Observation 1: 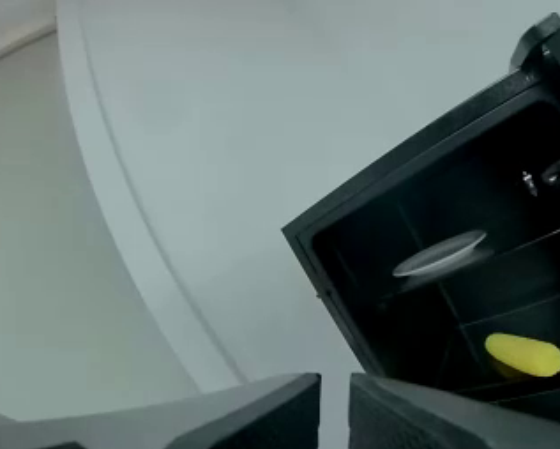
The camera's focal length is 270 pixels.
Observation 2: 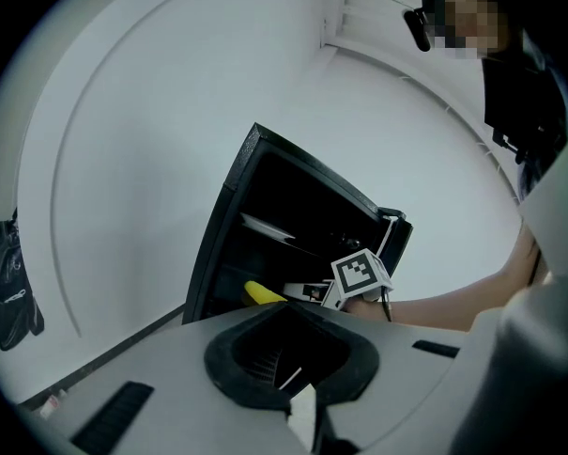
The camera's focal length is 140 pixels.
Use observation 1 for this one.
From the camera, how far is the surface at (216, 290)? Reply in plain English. That's 722 millimetres.
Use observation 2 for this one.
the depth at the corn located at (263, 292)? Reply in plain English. Around 391 millimetres.
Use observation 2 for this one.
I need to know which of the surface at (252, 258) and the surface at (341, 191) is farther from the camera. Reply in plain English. That's the surface at (252, 258).
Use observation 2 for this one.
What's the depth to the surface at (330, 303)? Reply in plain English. Maybe 212 millimetres.
